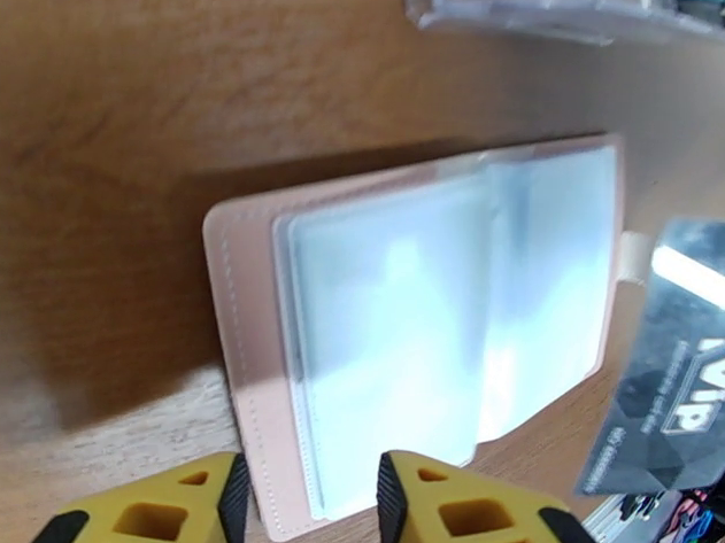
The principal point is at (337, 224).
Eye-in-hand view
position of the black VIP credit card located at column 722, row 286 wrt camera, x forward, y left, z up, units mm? [88, -101, -16]
